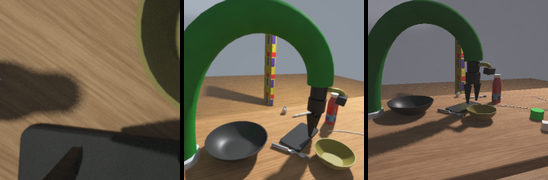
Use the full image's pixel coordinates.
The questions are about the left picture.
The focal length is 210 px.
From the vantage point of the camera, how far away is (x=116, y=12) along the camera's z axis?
0.457 ft

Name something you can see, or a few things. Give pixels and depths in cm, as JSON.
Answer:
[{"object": "phone", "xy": [119, 176], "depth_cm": 15.5}]

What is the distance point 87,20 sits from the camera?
0.468 ft

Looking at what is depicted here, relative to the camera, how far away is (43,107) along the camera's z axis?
0.521 feet

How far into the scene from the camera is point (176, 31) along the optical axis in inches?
5.25

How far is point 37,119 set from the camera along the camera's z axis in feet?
0.529

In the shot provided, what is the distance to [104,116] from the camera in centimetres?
15.5

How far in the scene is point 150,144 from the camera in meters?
0.147

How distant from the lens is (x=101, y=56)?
147 mm
